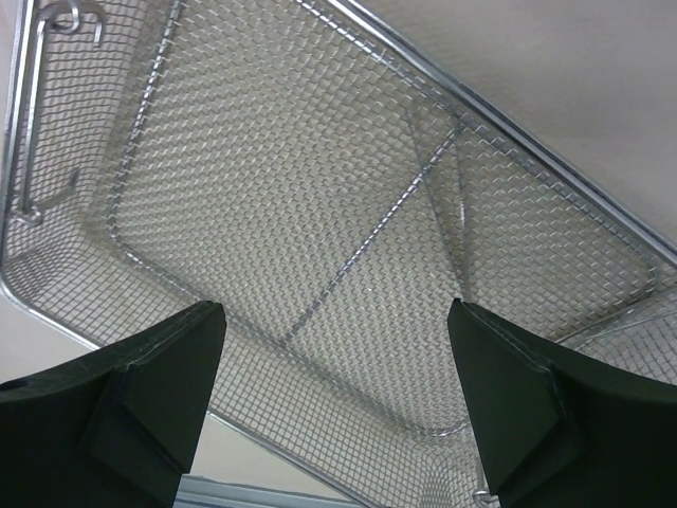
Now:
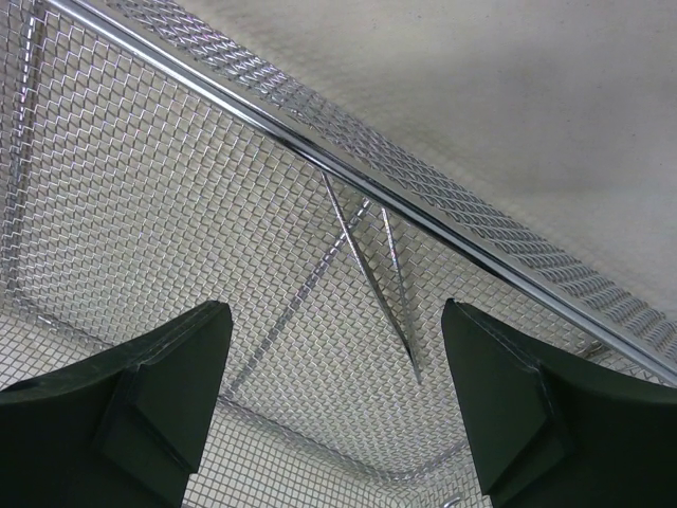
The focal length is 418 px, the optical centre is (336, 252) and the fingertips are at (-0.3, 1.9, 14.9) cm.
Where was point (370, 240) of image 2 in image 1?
[439, 186]
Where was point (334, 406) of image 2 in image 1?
[384, 357]
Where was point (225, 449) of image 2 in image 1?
[277, 394]
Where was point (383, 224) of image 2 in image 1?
[453, 171]
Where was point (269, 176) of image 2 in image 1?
[358, 125]
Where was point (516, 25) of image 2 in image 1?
out of view
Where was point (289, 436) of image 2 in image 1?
[338, 384]
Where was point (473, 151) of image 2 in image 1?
[537, 108]
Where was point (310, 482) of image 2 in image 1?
[349, 432]
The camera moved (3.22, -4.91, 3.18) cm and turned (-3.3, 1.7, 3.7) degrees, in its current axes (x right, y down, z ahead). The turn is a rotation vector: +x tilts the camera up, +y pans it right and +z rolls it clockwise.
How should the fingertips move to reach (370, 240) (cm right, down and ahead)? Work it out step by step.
Same point in image 1: (439, 186)
Lens distortion: small
Corrected for the turn = (439, 186) rotated by (3.3, -1.7, -3.7) degrees = (422, 155)
Parallax in y = 155 - 240 = -85 px
Pixels from centre = 155 - 252 = -97 px
Depth = (focal length * move down - pixels from centre * move ahead) / parallax = (418 * (-4.91) - (-97) * 3.18) / (-85) = (-2052.38 - (-308.46)) / (-85) = -1743.92 / (-85) = 20.5 cm
Right of the camera = (x - centre x) * depth / focal length = (370 - 336) * 20.5 / 418 = 1.7 cm
Down from the camera = (y - centre y) * depth / focal length = (240 - 252) * 20.5 / 418 = -0.6 cm
From the fingertips = (right, down, depth) - fingertips = (1.7, -0.6, 20.5) - (-0.3, 1.9, 14.9) = (2.0, -2.5, 5.6) cm
Between the fingers? no
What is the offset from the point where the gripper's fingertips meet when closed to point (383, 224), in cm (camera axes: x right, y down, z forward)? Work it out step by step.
Same point in image 1: (453, 171)
Lens distortion: small
Corrected for the turn = (453, 171) rotated by (3.3, -1.7, -3.7) degrees = (435, 139)
Parallax in y = 139 - 224 = -85 px
Pixels from centre = 139 - 252 = -113 px
Depth = (focal length * move down - pixels from centre * move ahead) / parallax = (418 * (-4.91) - (-113) * 3.18) / (-85) = (-2052.38 - (-359.34)) / (-85) = -1693.04 / (-85) = 19.9 cm
Right of the camera = (x - centre x) * depth / focal length = (383 - 336) * 19.9 / 418 = 2.2 cm
Down from the camera = (y - centre y) * depth / focal length = (224 - 252) * 19.9 / 418 = -1.3 cm
From the fingertips = (right, down, depth) - fingertips = (2.2, -1.3, 19.9) - (-0.3, 1.9, 14.9) = (2.5, -3.2, 5.0) cm
Between the fingers? no
